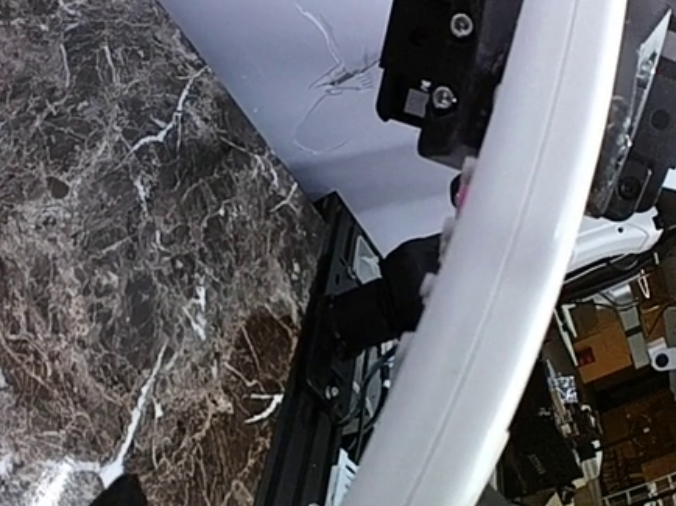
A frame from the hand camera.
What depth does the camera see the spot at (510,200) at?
6.8 cm

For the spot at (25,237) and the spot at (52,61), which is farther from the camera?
The spot at (52,61)

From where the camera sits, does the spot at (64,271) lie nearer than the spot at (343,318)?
Yes

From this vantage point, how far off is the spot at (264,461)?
37.6 cm

